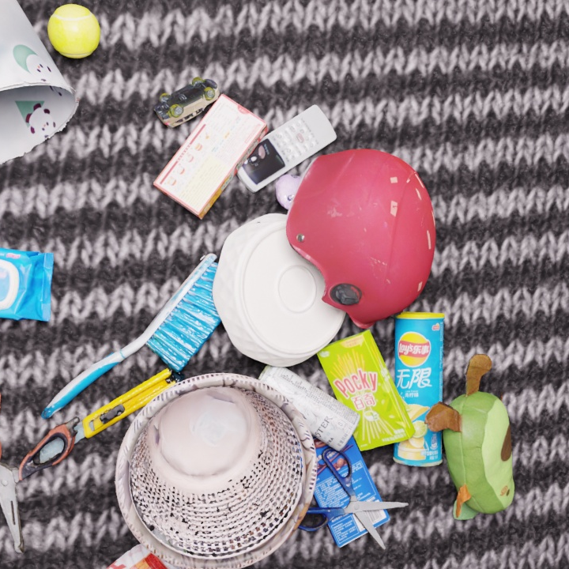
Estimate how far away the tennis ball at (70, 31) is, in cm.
92.8
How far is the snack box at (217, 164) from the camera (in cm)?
97.4
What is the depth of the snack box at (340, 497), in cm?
102.5
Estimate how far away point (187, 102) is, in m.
0.954
